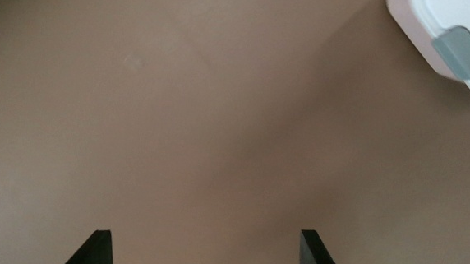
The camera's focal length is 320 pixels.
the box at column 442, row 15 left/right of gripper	right
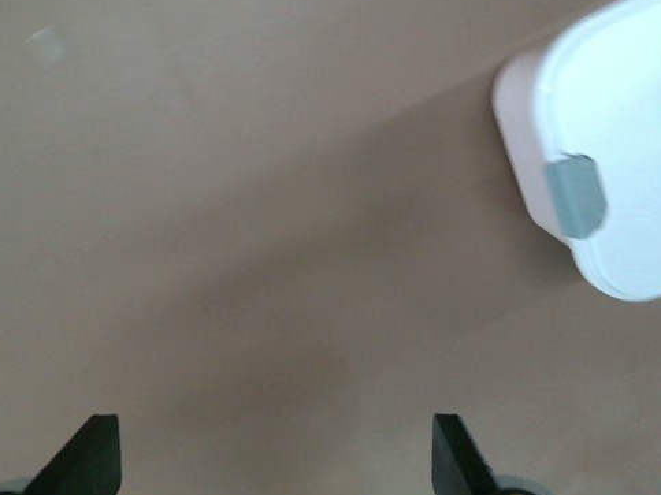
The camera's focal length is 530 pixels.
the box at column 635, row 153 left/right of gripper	right
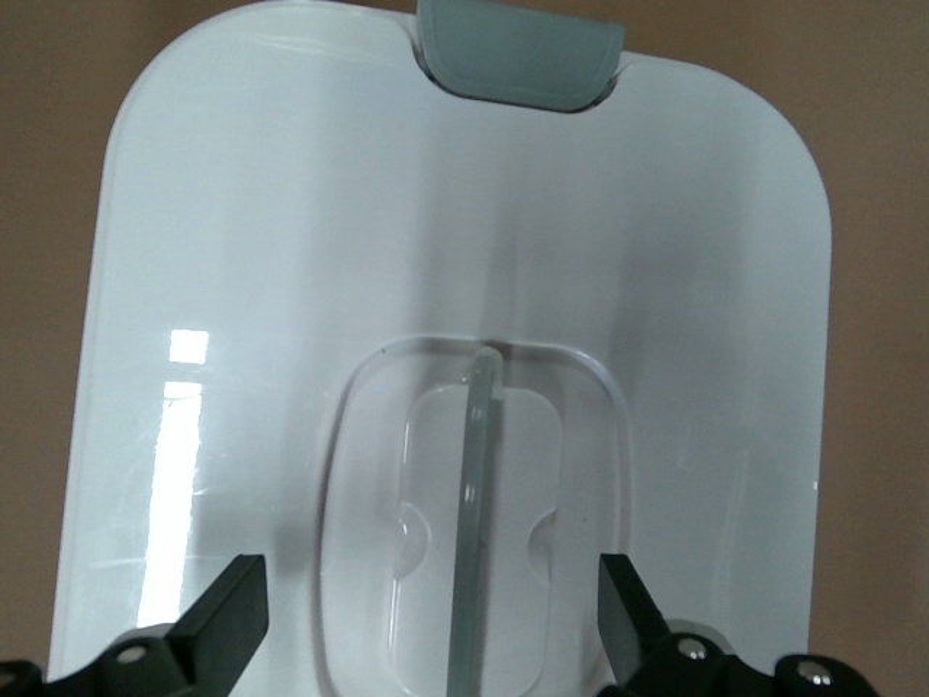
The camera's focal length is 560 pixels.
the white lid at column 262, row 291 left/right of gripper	left
